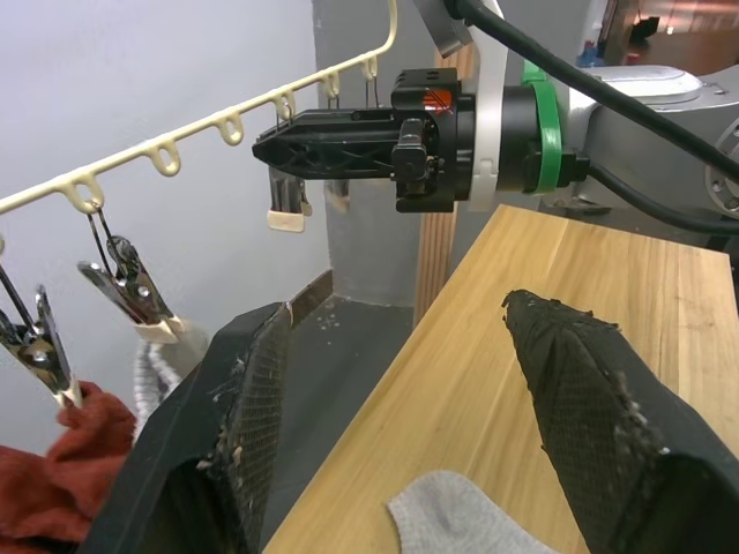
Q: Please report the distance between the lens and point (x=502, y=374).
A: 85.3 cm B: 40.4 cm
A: B
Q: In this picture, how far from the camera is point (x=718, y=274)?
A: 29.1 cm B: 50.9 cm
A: B
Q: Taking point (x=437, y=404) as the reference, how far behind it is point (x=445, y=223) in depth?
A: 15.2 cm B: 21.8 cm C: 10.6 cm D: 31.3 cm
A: B
